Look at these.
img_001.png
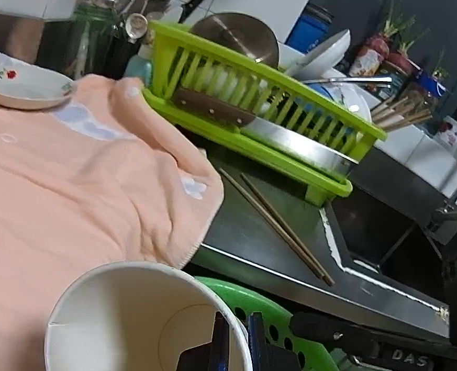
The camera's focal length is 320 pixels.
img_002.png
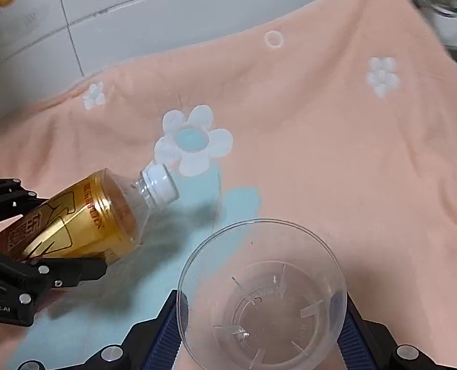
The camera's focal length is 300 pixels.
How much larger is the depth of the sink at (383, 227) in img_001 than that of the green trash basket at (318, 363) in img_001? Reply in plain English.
The camera's distance to the sink at (383, 227) in img_001 is greater than its distance to the green trash basket at (318, 363) in img_001 by 559 mm.
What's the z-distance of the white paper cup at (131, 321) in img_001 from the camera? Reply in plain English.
In camera coordinates, the white paper cup at (131, 321) in img_001 has a depth of 125 mm.
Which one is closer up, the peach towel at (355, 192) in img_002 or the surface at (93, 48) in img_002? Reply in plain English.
Measured from the camera, the closer of the peach towel at (355, 192) in img_002 and the surface at (93, 48) in img_002 is the peach towel at (355, 192) in img_002.
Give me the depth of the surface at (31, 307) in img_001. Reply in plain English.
Along the camera's viewing axis, the surface at (31, 307) in img_001 is 185 mm out.
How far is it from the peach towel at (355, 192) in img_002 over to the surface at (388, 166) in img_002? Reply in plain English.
In the real scene, the peach towel at (355, 192) in img_002 and the surface at (388, 166) in img_002 are separated by 55 mm, point to point.
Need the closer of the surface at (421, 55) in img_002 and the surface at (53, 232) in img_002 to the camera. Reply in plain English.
Of the surface at (421, 55) in img_002 and the surface at (53, 232) in img_002, the lower depth value goes to the surface at (53, 232) in img_002.
